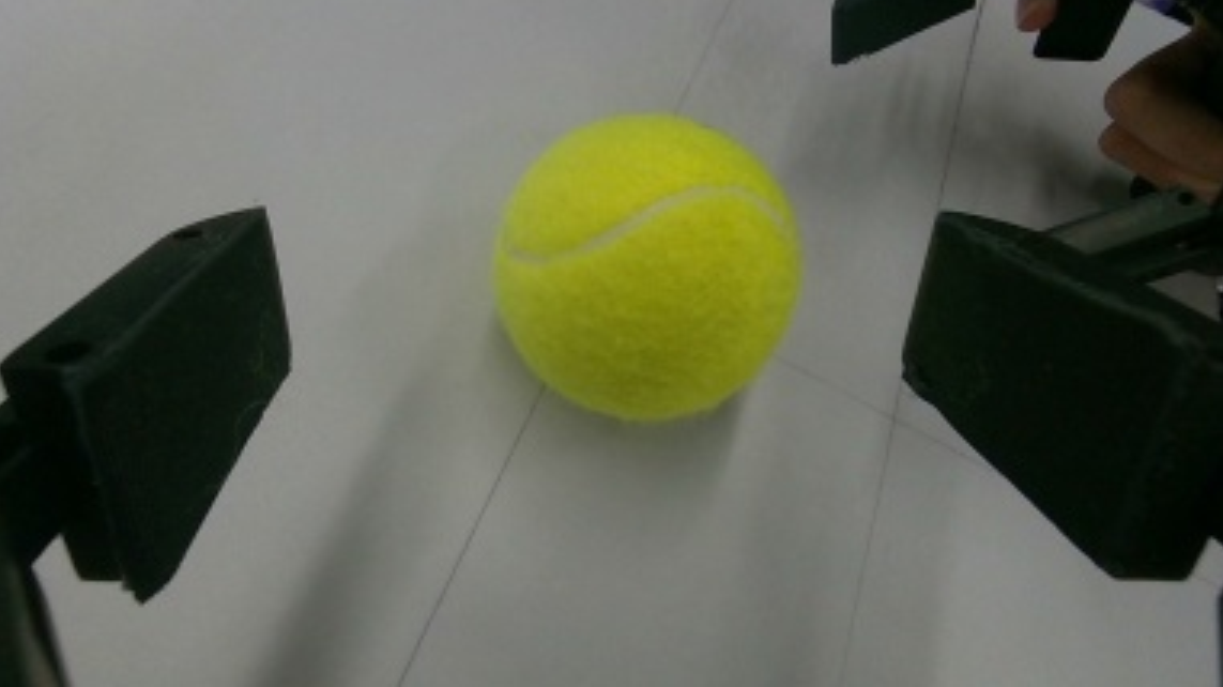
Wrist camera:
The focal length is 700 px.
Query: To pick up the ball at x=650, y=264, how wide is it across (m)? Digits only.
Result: 0.062
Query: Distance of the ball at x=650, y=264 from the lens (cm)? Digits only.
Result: 12.5
